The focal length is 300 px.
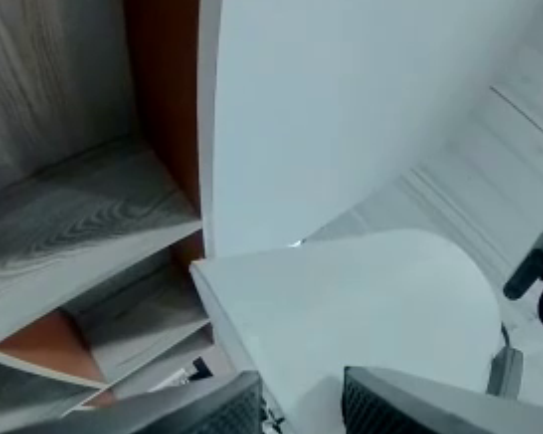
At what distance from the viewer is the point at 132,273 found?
479 millimetres

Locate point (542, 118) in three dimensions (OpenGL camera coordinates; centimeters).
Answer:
(123.8, 47.9, -104.2)

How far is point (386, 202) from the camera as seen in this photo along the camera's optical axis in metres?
2.078

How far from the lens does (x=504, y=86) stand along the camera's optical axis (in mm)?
1127

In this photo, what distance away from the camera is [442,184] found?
1.652 m

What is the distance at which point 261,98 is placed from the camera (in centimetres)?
41.8

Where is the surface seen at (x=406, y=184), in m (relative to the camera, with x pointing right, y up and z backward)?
(0.895, 0.226, -1.867)

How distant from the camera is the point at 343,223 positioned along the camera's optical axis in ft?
8.557

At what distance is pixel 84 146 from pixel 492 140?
1695mm

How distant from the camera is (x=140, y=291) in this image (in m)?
0.495

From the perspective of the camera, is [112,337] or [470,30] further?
[470,30]

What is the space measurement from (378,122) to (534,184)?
114.9 centimetres

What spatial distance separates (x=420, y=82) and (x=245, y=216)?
0.572 meters

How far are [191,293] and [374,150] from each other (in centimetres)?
66.0

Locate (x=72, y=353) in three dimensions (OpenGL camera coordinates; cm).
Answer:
(-27.3, -18.0, -35.1)

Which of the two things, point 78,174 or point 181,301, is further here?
point 181,301

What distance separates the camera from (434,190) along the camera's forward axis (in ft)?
5.622

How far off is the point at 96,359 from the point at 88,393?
54 mm

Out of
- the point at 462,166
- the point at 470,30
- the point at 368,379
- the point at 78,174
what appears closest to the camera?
the point at 368,379

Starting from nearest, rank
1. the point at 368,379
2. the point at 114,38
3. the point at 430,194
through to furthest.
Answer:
the point at 368,379, the point at 114,38, the point at 430,194

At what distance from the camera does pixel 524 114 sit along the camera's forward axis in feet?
3.623

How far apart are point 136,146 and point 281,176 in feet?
1.242

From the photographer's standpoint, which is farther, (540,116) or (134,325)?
(540,116)
